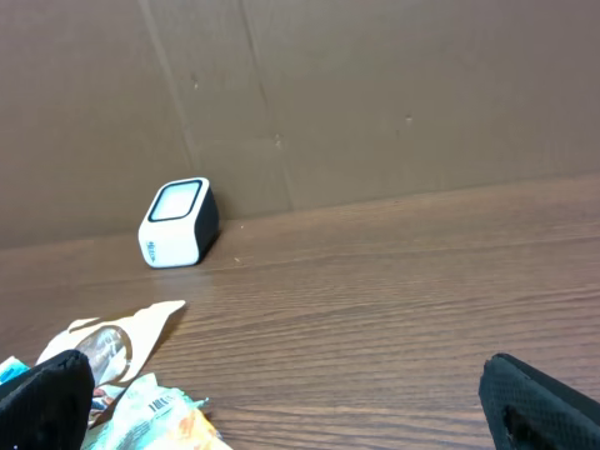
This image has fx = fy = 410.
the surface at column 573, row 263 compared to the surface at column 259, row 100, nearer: the surface at column 573, row 263
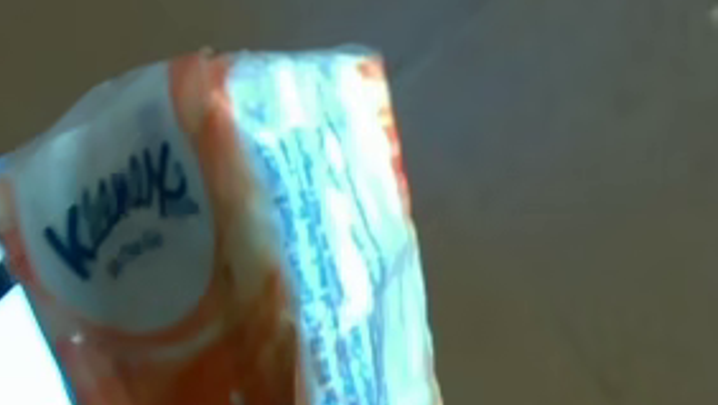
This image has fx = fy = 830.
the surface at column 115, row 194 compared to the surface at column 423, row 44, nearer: the surface at column 115, row 194
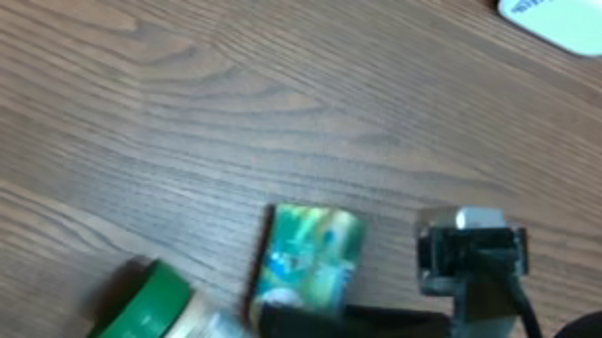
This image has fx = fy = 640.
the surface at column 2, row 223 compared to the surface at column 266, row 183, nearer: the surface at column 2, row 223
